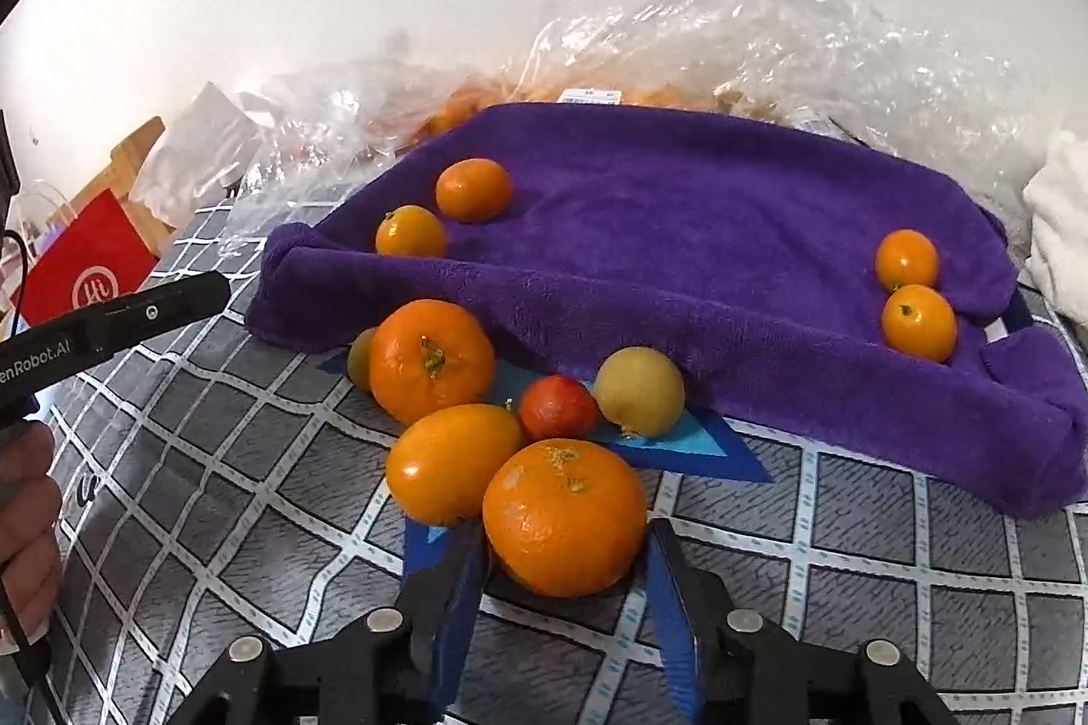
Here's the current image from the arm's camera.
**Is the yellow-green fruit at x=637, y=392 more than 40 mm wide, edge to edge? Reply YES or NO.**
NO.

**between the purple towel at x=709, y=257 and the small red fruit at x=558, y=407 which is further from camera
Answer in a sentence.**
Of the purple towel at x=709, y=257 and the small red fruit at x=558, y=407, the one sitting further away is the purple towel.

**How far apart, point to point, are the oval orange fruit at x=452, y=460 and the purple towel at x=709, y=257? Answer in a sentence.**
The distance separating the oval orange fruit at x=452, y=460 and the purple towel at x=709, y=257 is roughly 148 mm.

